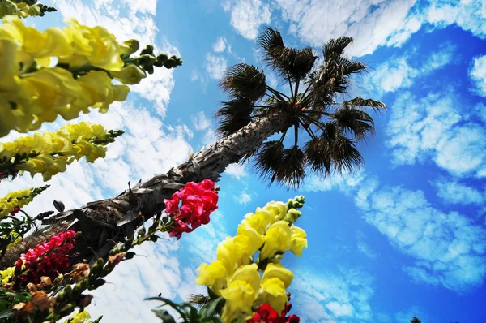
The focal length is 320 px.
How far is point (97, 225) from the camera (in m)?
0.60
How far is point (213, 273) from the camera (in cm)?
24.5
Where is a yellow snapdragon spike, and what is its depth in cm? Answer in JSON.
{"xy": [241, 264], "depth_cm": 26.4}
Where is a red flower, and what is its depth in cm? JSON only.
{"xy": [45, 260], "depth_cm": 44.4}
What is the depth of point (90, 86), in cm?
21.7
